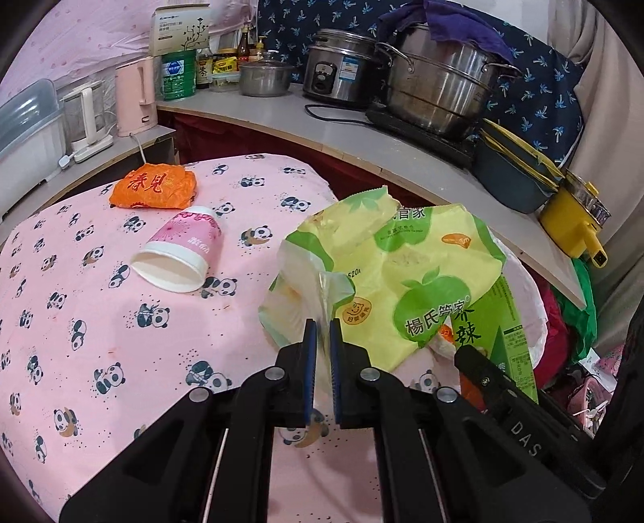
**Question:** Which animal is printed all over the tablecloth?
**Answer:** Panda

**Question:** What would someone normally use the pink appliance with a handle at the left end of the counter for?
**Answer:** It looks like an electric kettle, which is used for boiling water.

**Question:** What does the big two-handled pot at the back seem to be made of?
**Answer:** It seems to be made of shiny metal, probably stainless steel.

**Question:** Using depth, how far is the yellow-green snack bag seen at 403,282 from the point at 167,167?
**Answer:** ~339 mm.

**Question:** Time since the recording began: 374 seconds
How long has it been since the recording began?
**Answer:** 374 seconds

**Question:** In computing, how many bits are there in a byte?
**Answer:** Eight bits

